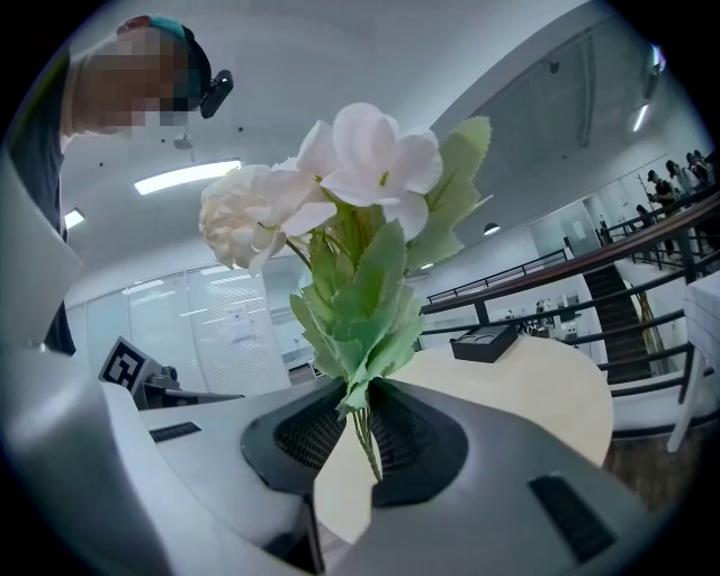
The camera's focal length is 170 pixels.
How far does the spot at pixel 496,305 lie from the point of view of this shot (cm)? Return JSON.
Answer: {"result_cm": 455}
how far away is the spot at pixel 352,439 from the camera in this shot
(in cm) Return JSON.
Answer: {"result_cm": 40}
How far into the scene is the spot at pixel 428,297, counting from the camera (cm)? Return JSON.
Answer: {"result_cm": 685}
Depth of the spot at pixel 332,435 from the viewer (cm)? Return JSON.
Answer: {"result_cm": 8}
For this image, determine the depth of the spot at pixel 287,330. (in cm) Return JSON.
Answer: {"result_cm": 386}
